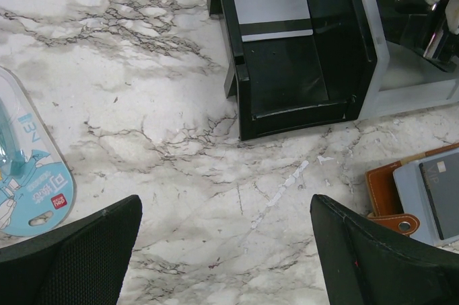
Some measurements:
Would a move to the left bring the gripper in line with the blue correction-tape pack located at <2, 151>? yes
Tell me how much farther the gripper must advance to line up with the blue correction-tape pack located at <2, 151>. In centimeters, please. That'd be 9.1 cm.
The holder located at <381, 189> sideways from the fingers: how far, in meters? 0.144 m to the right, more or less.
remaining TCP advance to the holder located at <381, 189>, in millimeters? Something like 79 mm.
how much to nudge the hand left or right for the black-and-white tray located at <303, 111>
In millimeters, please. 66 mm to the right, more or less.
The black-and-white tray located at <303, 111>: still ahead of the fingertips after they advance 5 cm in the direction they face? yes
